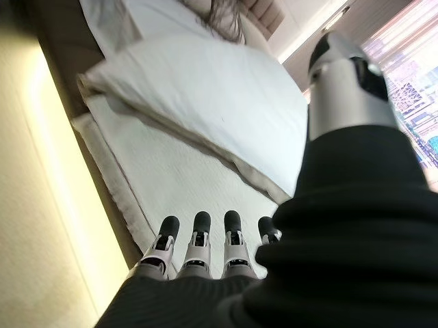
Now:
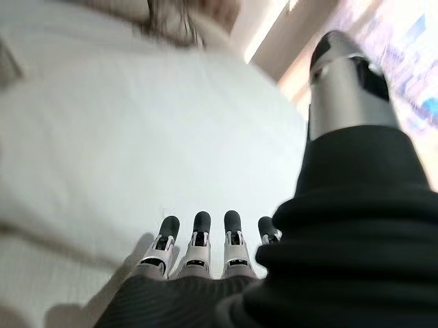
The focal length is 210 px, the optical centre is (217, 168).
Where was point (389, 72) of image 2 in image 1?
[404, 106]
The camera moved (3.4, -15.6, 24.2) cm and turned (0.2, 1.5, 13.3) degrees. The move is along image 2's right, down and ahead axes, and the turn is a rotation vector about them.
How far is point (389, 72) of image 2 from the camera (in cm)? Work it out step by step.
Same point in image 1: (404, 106)
Lens distortion: small
Corrected for the turn = (404, 106) rotated by (-0.2, -1.5, -13.3) degrees = (376, 68)
Disparity in x = 376 − 389 = -13 px
Pixels from centre = 376 − 217 = 159 px
Depth = (focal length × move right − pixels from centre × move ahead) ÷ disparity = (210 × 3.4 − 159 × 24.2) ÷ (-13) = (714 − 3847.8) ÷ (-13) = -3133.8 ÷ (-13) = 241.1 cm
